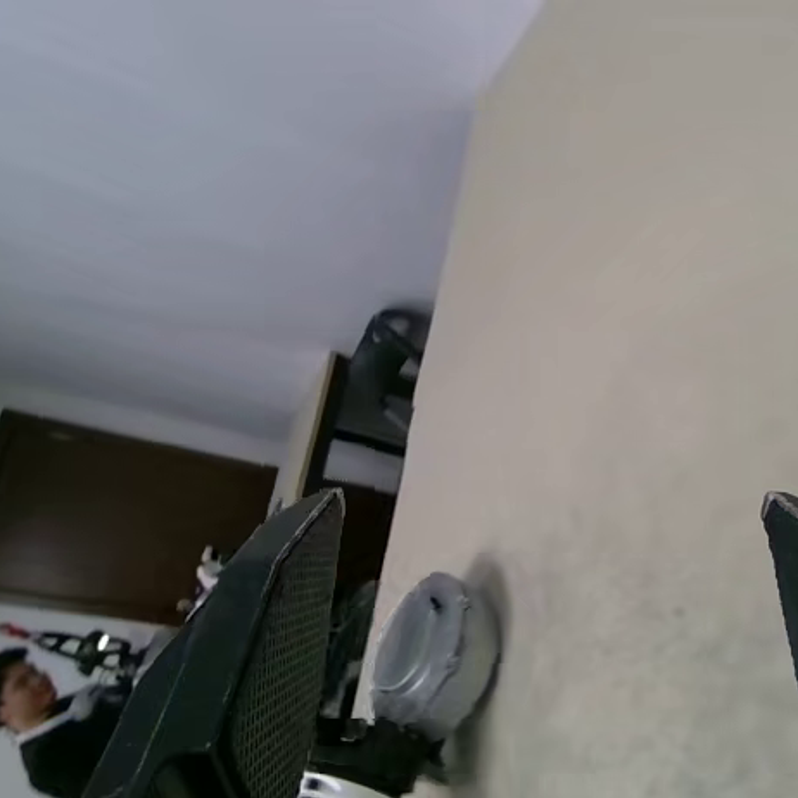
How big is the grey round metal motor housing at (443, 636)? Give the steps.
Actual size ≈ 7.7 cm
Opposite edges: (406, 727), (464, 586)
Size in pixels = √((464 - 406)² + (727 - 586)²) = 152 px
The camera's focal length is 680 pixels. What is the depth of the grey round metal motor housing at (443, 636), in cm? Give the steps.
Distance from the camera = focal length × actual size / size in pixels = 680 × 7.7 / 152 = 34.4 cm
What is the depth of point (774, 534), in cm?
10.2
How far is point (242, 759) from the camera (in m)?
0.064
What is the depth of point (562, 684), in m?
0.300
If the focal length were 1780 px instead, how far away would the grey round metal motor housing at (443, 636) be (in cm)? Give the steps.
Distance from the camera = focal length × actual size / size in pixels = 1780 × 7.7 / 152 = 90.2 cm
